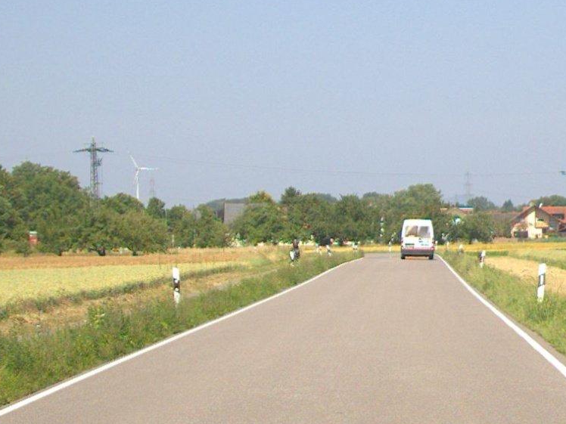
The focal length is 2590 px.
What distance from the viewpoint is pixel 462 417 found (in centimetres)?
2073

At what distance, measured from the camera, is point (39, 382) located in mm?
26461

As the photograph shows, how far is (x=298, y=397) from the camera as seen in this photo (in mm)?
23432

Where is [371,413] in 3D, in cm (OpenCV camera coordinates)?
(71, 162, 2104)

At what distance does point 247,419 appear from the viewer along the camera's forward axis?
20.6 metres

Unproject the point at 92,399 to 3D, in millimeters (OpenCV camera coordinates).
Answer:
(-1812, 1777, 24838)

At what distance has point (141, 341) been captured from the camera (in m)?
35.1

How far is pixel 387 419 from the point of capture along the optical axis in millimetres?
20184

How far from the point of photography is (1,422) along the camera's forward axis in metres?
21.7

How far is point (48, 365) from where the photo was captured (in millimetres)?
27691

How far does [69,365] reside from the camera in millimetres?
28875
